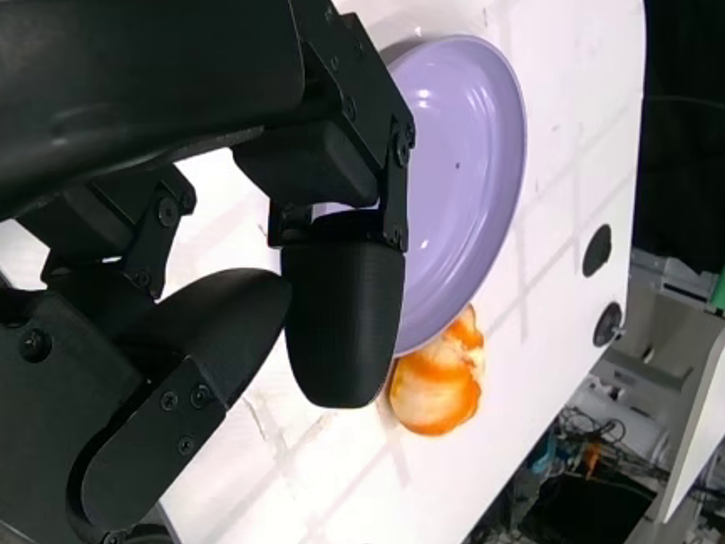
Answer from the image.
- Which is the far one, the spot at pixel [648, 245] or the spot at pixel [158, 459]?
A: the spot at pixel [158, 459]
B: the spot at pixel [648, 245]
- B: the spot at pixel [648, 245]
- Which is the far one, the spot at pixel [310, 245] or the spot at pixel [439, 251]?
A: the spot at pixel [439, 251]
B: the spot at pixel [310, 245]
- A: the spot at pixel [439, 251]
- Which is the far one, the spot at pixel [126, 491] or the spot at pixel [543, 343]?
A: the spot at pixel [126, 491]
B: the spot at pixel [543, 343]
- B: the spot at pixel [543, 343]
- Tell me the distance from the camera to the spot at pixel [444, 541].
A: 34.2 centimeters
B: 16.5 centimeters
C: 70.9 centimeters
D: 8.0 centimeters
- C: 70.9 centimeters
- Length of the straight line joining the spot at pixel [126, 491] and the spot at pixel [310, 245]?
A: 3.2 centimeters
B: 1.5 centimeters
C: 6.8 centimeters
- C: 6.8 centimeters
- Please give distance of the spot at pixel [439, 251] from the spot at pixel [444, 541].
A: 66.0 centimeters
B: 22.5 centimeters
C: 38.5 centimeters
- C: 38.5 centimeters
